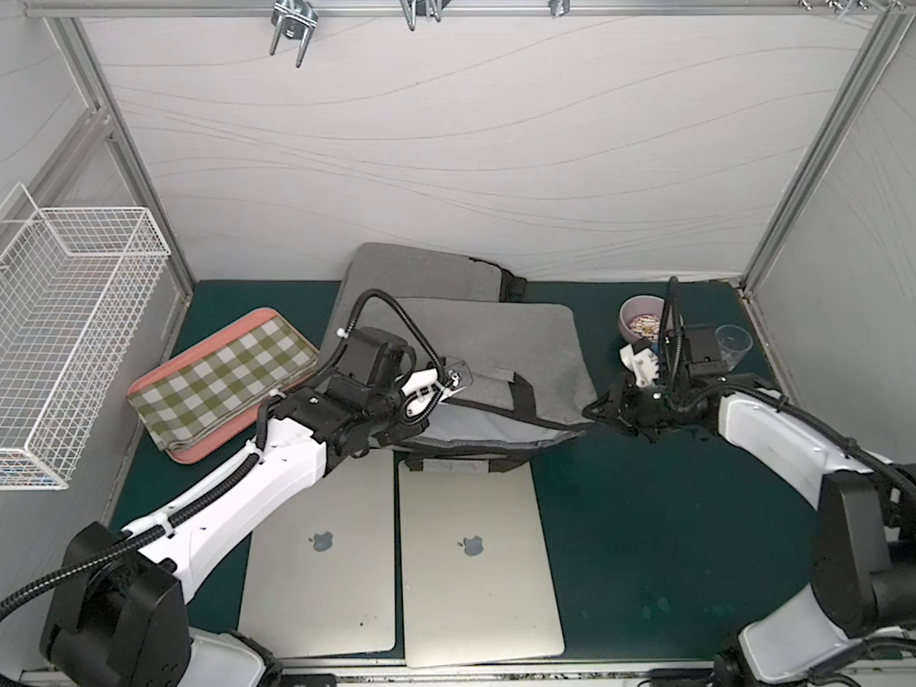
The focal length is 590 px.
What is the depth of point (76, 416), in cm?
61.6
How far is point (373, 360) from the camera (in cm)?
63.3
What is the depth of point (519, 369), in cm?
91.2
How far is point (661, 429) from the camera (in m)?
0.79
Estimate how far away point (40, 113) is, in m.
0.85
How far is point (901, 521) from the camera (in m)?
0.51
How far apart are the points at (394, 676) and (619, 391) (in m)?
0.49
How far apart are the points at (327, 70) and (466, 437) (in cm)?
60.2
